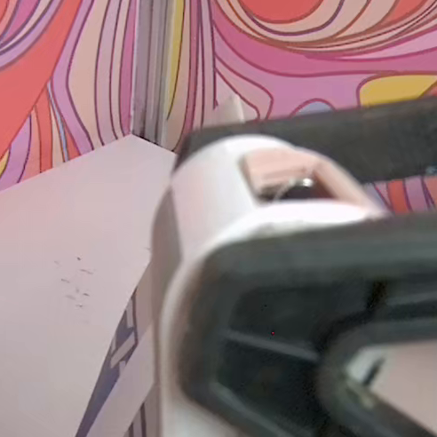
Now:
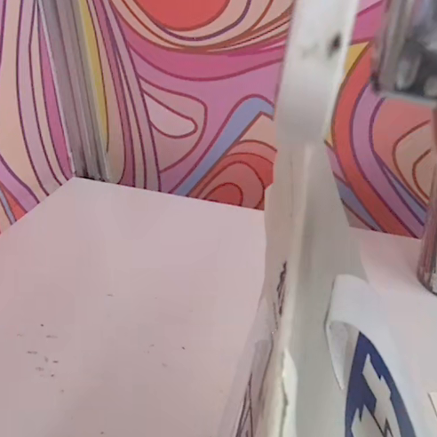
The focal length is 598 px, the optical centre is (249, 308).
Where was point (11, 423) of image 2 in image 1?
[35, 339]
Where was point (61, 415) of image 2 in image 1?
[83, 343]
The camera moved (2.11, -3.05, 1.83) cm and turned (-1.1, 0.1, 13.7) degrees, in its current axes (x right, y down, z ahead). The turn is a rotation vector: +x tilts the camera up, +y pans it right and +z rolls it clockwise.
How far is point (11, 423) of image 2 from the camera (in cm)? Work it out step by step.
Same point in image 1: (35, 339)
Lens distortion: small, but non-square pixels can throw off triangulation
Depth ~ 48.0 cm
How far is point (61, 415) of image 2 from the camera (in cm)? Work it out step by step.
Same point in image 1: (83, 343)
Lens distortion: small, but non-square pixels can throw off triangulation
Depth ~ 48.5 cm
